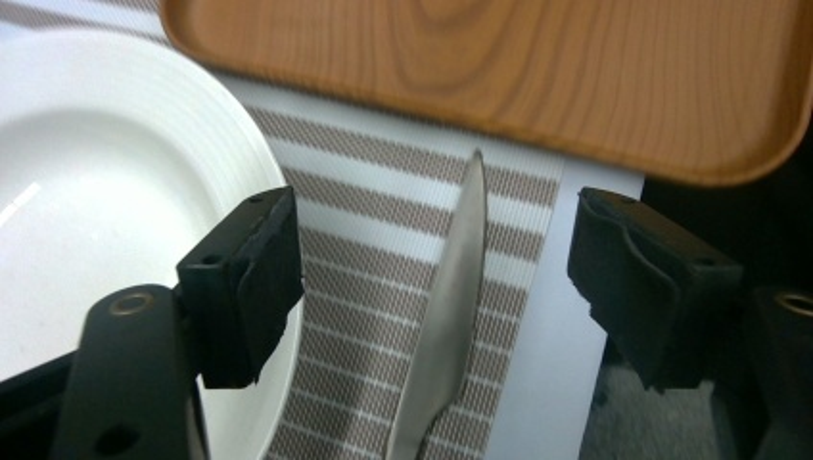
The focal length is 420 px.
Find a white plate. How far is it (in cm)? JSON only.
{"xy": [94, 209], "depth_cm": 18.2}
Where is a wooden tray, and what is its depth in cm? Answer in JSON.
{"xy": [535, 66], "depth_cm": 17.6}
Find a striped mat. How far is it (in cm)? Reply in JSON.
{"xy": [384, 238], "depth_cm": 17.1}
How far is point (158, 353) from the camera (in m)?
0.059
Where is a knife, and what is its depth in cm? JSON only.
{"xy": [441, 317], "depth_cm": 16.0}
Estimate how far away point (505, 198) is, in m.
0.168
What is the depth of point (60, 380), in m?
0.061
